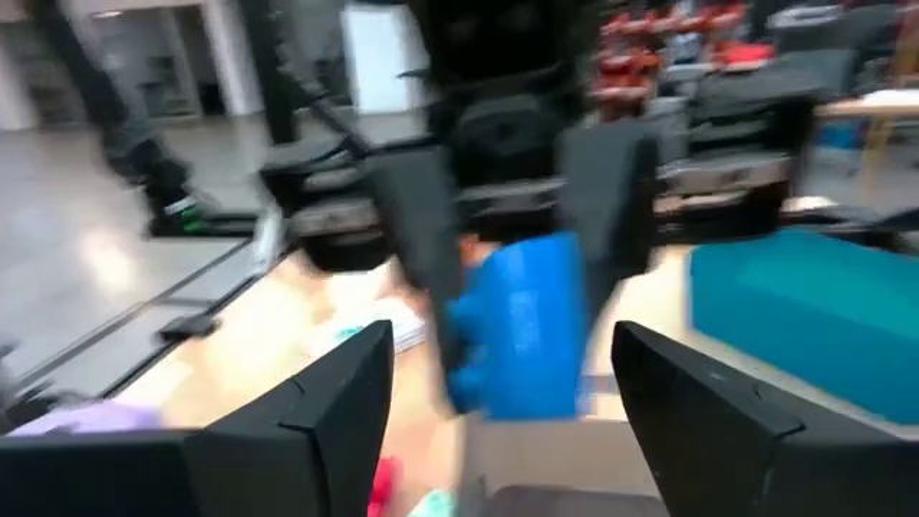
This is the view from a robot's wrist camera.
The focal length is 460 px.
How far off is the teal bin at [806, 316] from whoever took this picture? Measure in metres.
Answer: 0.325 m
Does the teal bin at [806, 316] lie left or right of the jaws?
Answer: Right
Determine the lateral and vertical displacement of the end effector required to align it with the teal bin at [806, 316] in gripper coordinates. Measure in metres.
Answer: Right: 0.233 m, down: 0.096 m
